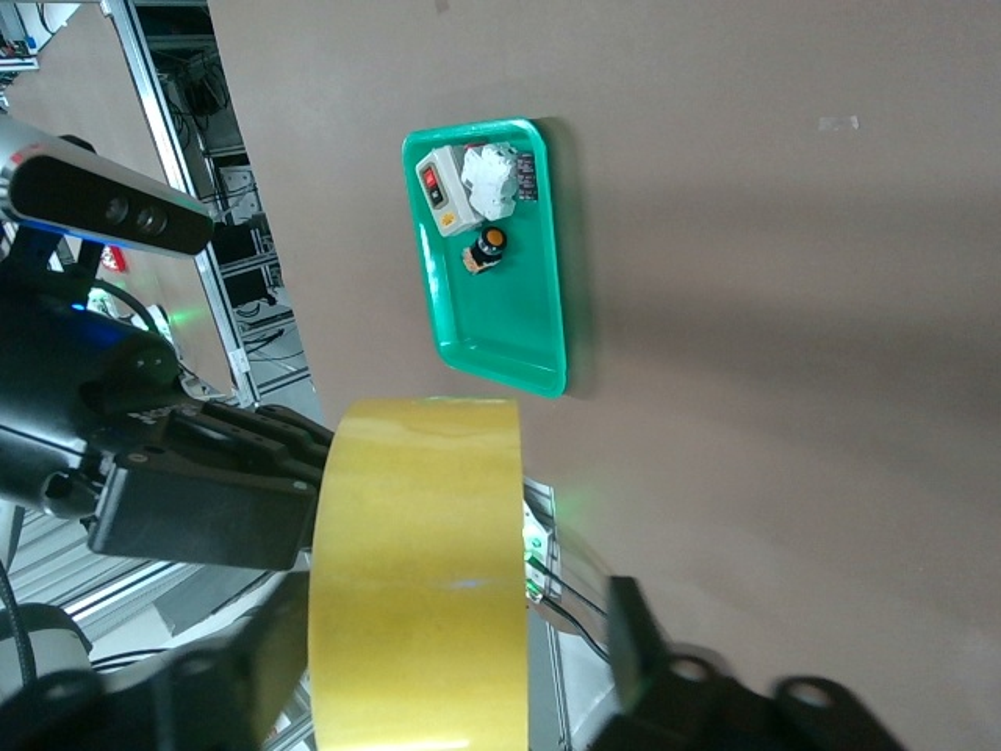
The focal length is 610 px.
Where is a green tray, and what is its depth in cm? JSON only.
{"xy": [498, 316], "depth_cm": 84.2}
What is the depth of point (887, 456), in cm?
52.0
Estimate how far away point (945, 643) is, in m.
0.54
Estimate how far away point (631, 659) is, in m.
0.12
